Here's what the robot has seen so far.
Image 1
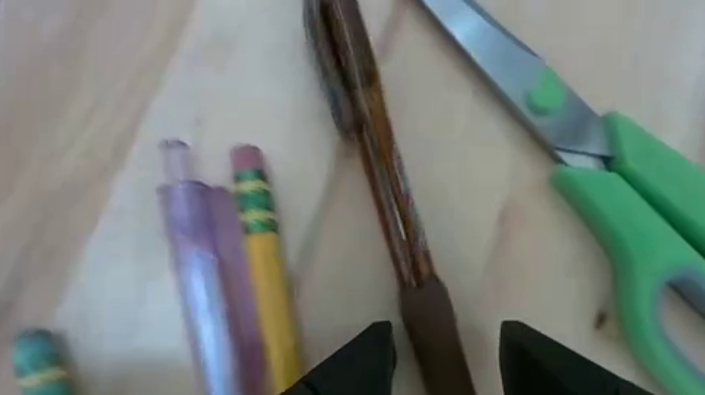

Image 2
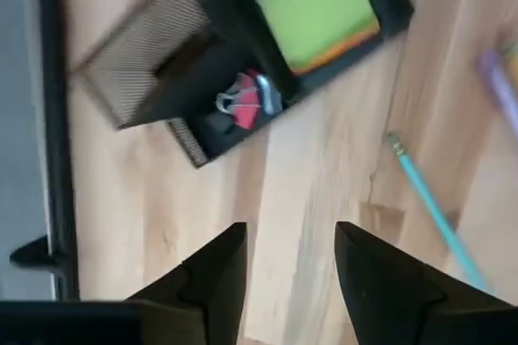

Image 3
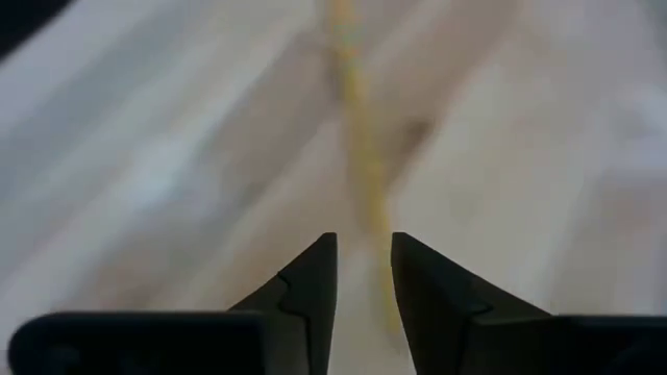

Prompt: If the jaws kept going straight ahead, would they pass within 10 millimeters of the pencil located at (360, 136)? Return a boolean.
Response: false

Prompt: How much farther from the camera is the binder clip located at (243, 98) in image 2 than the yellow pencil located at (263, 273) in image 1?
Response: 197 millimeters

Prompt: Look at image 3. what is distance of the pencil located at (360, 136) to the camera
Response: 160 millimeters

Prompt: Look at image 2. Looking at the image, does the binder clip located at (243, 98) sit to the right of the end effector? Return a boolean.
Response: false

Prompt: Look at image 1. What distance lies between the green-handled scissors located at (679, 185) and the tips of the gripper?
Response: 71 millimeters

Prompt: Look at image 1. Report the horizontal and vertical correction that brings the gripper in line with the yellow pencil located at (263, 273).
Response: left 40 millimeters / up 19 millimeters

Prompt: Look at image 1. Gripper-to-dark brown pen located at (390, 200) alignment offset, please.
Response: left 13 millimeters / up 32 millimeters

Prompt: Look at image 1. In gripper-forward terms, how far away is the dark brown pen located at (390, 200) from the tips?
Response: 11 millimeters

